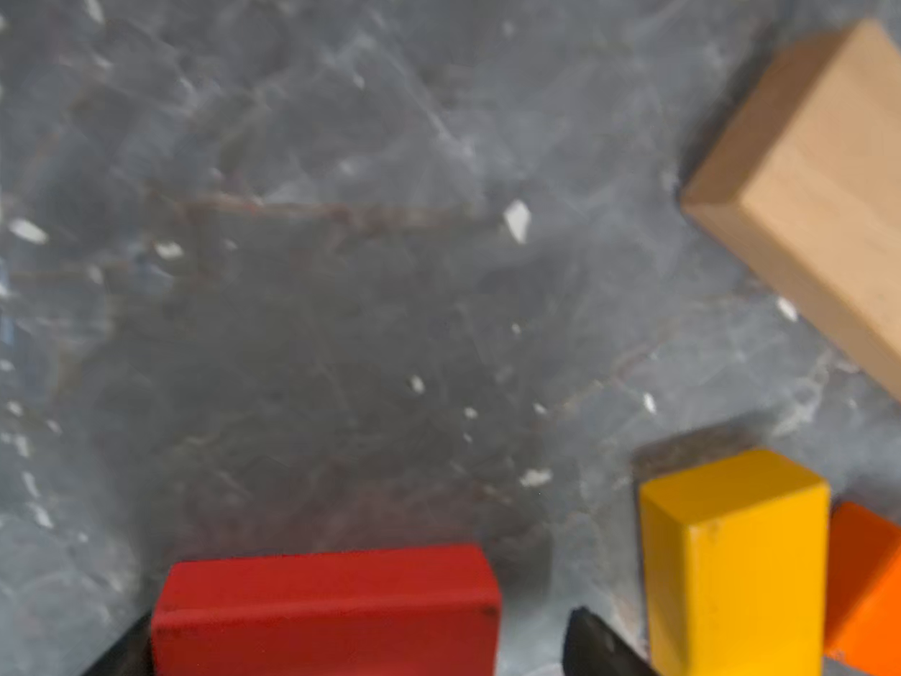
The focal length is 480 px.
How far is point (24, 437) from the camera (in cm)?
8.4
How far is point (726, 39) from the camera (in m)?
0.082
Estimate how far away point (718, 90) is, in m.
0.084
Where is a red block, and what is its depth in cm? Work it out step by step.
Pixel: (329, 649)
Edge pixels: (155, 665), (498, 634)
Span in pixels = √((498 − 155)² + (665 − 634)²) = 344 px
True span ≈ 5.8 cm
Depth = focal length × true span / span in pixels = 480 × 5.8 / 344 = 8.1 cm
